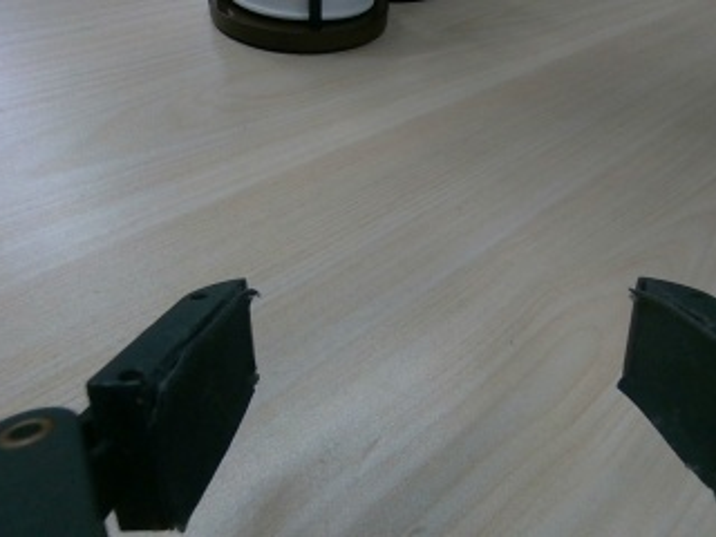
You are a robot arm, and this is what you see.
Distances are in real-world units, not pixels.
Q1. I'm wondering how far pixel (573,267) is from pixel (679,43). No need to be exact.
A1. 26 centimeters

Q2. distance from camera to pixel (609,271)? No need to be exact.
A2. 17 centimeters

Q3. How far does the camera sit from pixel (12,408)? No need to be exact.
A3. 13 centimeters

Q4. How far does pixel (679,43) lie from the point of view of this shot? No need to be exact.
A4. 32 centimeters

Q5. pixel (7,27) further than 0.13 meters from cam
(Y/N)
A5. Y

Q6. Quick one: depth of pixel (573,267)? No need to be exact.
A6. 17 centimeters

